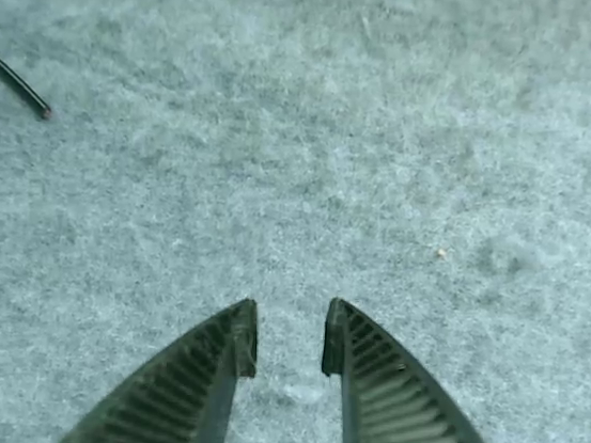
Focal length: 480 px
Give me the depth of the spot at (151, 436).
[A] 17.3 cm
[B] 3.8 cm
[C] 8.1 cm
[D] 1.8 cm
C
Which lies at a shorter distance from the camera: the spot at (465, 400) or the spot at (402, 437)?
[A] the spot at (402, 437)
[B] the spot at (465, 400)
A
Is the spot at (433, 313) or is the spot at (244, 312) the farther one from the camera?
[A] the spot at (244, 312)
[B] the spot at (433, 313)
B
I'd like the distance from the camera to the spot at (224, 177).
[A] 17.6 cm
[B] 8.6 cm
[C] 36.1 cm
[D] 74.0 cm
A
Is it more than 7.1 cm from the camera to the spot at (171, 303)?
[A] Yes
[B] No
A
